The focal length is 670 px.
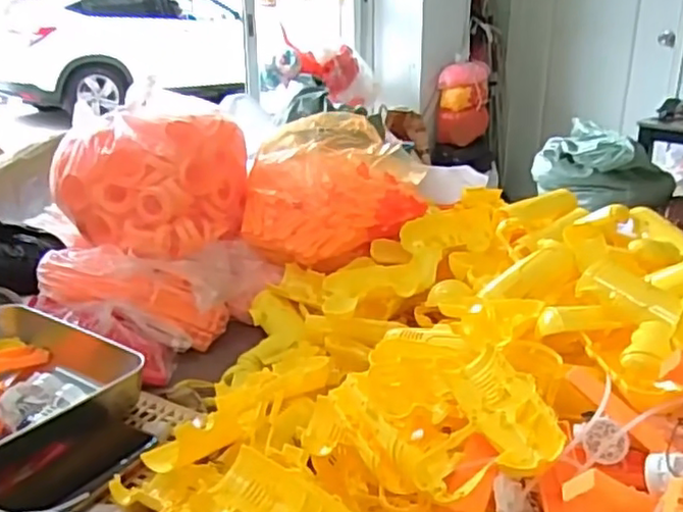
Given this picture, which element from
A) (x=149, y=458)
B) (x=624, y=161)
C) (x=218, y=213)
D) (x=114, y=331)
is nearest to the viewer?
(x=149, y=458)

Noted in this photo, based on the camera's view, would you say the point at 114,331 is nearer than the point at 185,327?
Yes

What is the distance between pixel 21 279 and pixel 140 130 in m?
0.284

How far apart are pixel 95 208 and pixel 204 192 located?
16.1cm

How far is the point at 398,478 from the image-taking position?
1.737 ft

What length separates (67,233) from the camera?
1210 millimetres

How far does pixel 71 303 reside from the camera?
0.886 meters

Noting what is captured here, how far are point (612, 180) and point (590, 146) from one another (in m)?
0.175

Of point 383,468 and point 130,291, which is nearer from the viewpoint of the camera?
point 383,468

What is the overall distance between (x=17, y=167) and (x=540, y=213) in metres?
1.508

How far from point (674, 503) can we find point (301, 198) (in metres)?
0.655

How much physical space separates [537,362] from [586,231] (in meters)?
0.258

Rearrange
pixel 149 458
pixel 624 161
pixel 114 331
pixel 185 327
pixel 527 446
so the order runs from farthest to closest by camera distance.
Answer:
pixel 624 161, pixel 185 327, pixel 114 331, pixel 149 458, pixel 527 446

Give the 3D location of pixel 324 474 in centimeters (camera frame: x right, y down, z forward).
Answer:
(-1.6, 21.0, 64.1)

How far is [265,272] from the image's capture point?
3.353ft

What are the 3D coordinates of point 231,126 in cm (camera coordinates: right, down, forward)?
(-18.1, -21.3, 109.9)

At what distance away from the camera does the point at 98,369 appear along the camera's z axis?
2.857 feet

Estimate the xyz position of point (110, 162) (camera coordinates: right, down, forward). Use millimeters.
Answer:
(-340, -137, 981)

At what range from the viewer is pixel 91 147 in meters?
0.998

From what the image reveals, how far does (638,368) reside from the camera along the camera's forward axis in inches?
22.21

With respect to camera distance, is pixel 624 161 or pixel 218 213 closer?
pixel 218 213

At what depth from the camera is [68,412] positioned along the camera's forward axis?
0.671 m

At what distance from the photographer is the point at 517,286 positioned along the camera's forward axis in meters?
0.781
